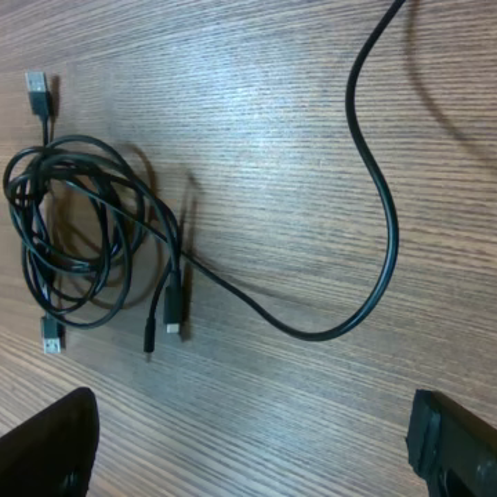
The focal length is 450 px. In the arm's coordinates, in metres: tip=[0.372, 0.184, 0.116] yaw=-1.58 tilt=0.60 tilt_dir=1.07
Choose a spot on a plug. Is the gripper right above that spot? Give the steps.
Plug: pixel (51, 326)
Going straight down, the gripper lands at: (405, 288)
Gap right in the image ≈ -0.263 m
Gap up in the image ≈ -0.067 m
Image right, in the arm's axes = (cos(yaw), sin(yaw)) = (cos(-1.58), sin(-1.58)) = (-0.009, -1.000)
Image up, in the arm's axes = (-sin(yaw), cos(yaw)) = (1.000, -0.009)
Move = gap right · image right + gap up · image up = -0.263 · (-0.009, -1.000) + (-0.067) · (1.000, -0.009) = (-0.065, 0.264) m
Goal = tip + move = (0.372, 0.184) + (-0.065, 0.264) = (0.307, 0.448) m
Length of the move = √((-0.065)² + 0.264²) = 0.272 m
Lined up (within 0.02 m)? 0.272 ≥ 0.02, so no
